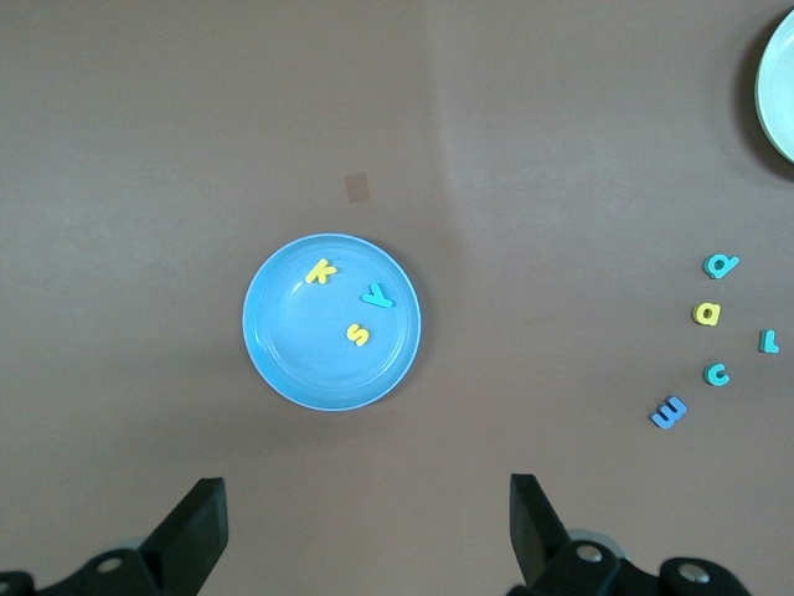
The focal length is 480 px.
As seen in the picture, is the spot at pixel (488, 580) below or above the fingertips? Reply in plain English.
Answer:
In the picture, the spot at pixel (488, 580) is below the fingertips.
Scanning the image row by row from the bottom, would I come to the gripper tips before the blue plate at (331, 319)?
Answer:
Yes.
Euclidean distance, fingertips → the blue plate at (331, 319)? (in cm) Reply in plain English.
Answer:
Straight-line range from the fingertips to the blue plate at (331, 319): 39.3cm.
